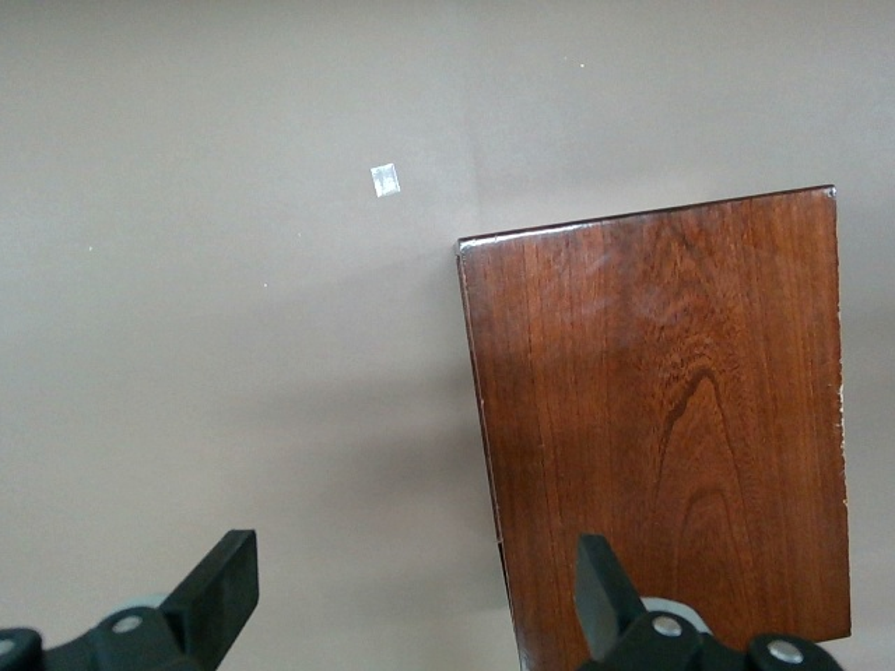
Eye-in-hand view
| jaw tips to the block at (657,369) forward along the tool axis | 0.21 m |
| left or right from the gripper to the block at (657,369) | right |
